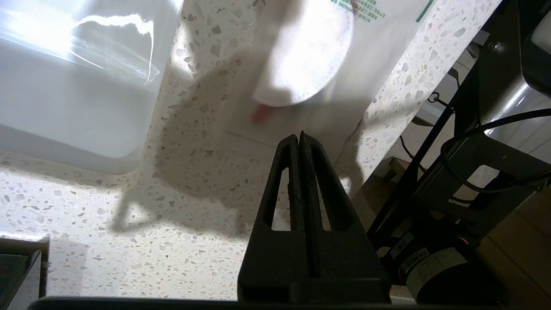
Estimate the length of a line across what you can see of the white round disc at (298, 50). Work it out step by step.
Actual span ≈ 3.2 cm
Edges: (274, 41), (339, 67)
Span in the image = √((339 - 274)² + (67 - 41)²) = 70 px
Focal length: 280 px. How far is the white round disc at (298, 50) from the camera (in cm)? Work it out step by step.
Distance = focal length × actual span / span in the image = 280 × 3.2 / 70 = 12.8 cm
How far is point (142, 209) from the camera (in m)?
0.16
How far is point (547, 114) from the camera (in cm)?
17.5
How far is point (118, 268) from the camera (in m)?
0.19
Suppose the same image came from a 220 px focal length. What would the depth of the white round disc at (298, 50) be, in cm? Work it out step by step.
Distance = focal length × actual span / span in the image = 220 × 3.2 / 70 = 10.1 cm
